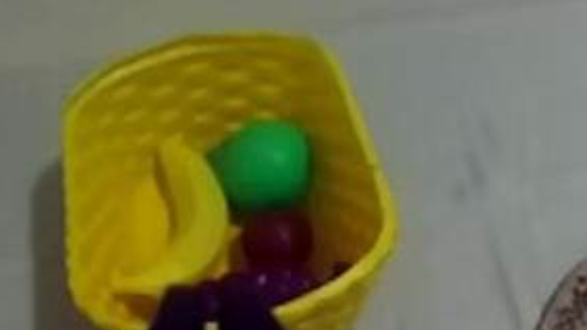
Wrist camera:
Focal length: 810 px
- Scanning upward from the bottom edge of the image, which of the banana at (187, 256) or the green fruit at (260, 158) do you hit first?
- the banana
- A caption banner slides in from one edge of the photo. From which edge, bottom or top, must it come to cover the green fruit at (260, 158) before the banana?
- top
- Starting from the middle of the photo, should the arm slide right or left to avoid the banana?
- right
